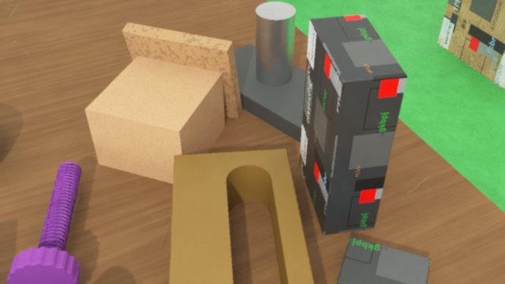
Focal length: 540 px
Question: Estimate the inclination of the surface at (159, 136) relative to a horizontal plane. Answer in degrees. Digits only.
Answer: 90

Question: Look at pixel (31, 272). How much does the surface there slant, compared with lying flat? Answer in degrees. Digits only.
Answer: 90

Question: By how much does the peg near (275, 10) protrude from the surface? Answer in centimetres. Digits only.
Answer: 6.3

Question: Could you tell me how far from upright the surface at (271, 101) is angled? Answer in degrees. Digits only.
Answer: 90

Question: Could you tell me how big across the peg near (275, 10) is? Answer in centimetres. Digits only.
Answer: 3.2

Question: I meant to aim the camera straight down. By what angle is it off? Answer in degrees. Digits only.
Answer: 50

